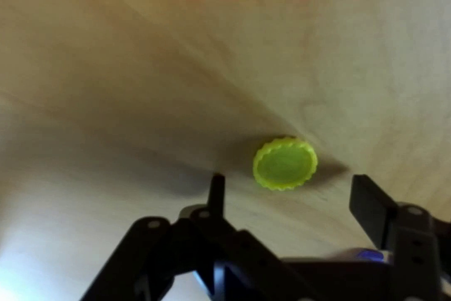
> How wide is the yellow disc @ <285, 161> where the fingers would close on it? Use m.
0.032 m
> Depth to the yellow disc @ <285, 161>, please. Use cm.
15.0 cm
